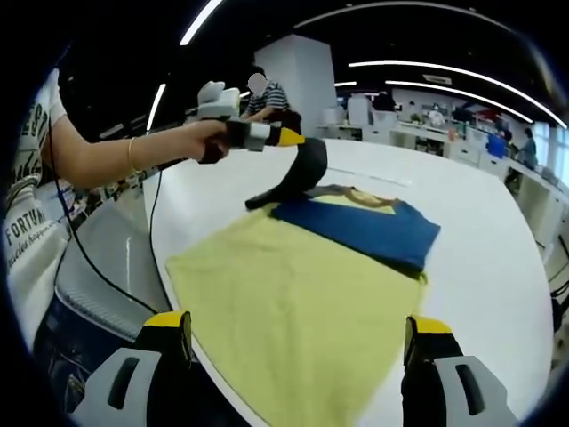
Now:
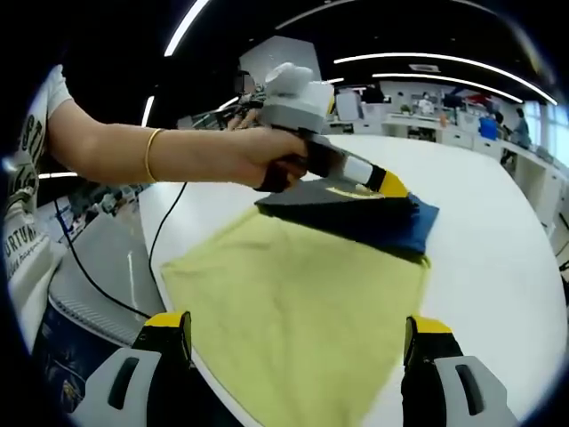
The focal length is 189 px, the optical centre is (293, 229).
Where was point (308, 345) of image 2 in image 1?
[307, 347]
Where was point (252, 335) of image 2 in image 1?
[254, 334]
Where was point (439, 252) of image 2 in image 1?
[437, 270]
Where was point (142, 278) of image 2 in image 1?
[145, 269]
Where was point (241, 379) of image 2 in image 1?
[242, 375]
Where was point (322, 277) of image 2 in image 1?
[324, 284]
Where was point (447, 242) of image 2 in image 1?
[444, 260]
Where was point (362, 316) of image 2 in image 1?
[359, 323]
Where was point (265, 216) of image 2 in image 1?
[273, 219]
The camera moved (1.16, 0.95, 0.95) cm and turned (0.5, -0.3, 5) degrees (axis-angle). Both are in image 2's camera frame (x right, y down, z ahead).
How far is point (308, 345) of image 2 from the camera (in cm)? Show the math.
Same point in image 1: (307, 347)
Lens distortion: too large to triangulate
Estimated depth ≈ 14.9 cm
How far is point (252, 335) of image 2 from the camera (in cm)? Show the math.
Same point in image 1: (254, 334)
Lens distortion: too large to triangulate
Estimated depth ≈ 16.7 cm
